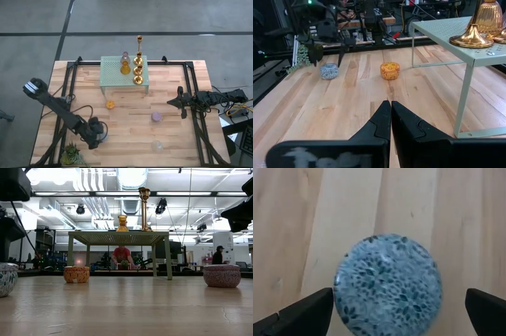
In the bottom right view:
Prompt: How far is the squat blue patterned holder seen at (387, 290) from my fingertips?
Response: 1.2 centimeters, roughly.

